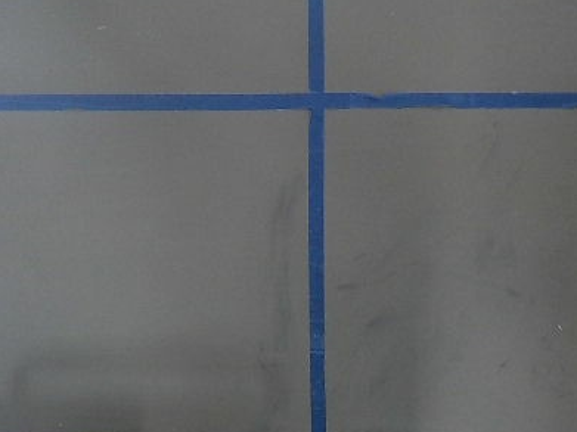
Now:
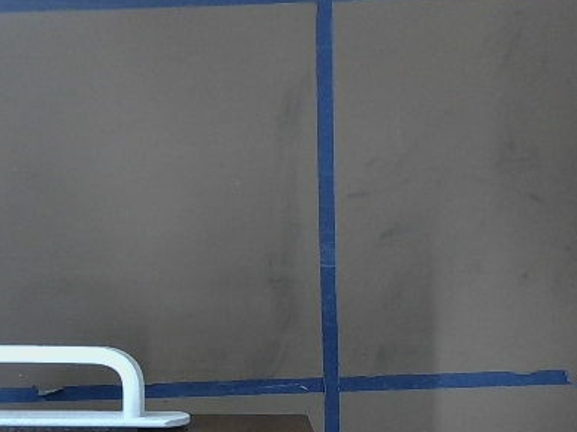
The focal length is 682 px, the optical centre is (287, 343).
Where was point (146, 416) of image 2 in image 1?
out of view
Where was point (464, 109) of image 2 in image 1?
[445, 210]
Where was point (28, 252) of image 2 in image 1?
[29, 335]
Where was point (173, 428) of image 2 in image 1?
out of view
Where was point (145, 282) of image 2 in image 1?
[141, 365]
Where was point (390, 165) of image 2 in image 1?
[376, 260]
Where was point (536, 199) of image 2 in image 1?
[513, 294]
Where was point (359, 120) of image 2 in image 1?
[348, 217]
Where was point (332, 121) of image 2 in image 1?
[323, 218]
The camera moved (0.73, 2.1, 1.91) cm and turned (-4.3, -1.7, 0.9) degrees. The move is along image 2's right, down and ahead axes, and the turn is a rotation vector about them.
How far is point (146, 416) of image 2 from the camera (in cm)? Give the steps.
Same point in image 1: out of view, so can't triangulate
Depth by eye ≈ 29.8 cm
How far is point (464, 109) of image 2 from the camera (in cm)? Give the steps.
Same point in image 1: (445, 210)
Lens distortion: small
Without the rotation = (445, 210) rotated by (4.3, 1.7, -0.9) degrees = (467, 152)
Shift in y = 152 − 109 = 43 px
Pixels from centre = 152 − 343 = -191 px
Depth = (focal length × move down − pixels from centre × move ahead) ÷ shift = (682 × 2.1 − (-191) × 1.91) ÷ 43 = (1432.2 − (-364.81)) ÷ 43 = 1797.01 ÷ 43 = 41.8 cm
